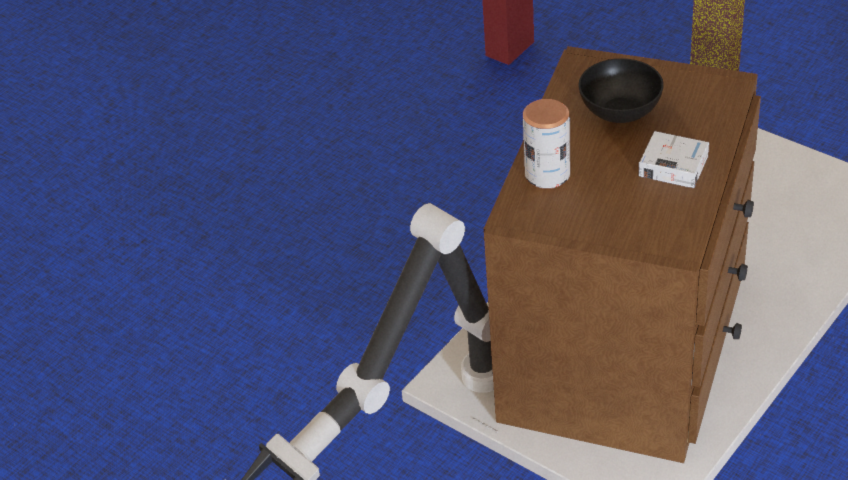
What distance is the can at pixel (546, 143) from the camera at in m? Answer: ~2.25 meters
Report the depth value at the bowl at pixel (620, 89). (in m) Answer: ~2.46 meters
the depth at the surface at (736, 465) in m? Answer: ~3.35 meters
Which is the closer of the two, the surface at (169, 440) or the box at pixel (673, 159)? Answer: the box at pixel (673, 159)
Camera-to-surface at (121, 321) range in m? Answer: ~3.78 meters
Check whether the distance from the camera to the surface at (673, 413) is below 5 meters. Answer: yes
